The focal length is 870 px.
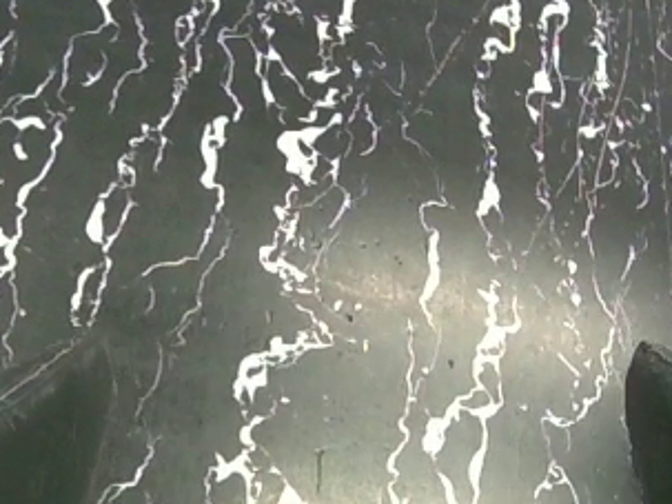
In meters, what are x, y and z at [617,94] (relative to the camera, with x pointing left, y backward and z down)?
(-0.203, -0.615, -0.113)

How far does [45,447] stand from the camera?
0.121 meters

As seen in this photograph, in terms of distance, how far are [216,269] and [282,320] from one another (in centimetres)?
4.9

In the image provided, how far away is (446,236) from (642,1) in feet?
0.918

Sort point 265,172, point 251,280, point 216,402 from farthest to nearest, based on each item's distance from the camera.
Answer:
point 265,172, point 251,280, point 216,402

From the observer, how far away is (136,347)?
18.69 inches

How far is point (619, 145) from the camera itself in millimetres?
595

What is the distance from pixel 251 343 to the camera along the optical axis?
487 millimetres

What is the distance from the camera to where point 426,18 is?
61.5 centimetres

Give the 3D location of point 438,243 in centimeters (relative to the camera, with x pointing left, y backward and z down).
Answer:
(-6.3, -53.6, -0.5)

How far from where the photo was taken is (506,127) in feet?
1.919

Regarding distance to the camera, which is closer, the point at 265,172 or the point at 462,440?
the point at 462,440

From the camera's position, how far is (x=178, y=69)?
559 mm

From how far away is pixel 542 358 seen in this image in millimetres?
513

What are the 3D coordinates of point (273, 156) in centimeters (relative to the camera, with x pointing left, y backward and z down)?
(3.8, -54.3, -5.9)

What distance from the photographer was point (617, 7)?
2.150ft

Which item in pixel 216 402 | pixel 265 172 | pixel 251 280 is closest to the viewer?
pixel 216 402

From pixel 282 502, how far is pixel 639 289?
0.861 feet

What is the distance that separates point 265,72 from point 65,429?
0.462m

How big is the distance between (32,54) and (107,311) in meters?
0.180

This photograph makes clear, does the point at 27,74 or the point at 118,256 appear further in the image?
the point at 27,74

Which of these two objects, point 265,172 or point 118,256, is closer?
point 118,256

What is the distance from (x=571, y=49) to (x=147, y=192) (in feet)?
1.060
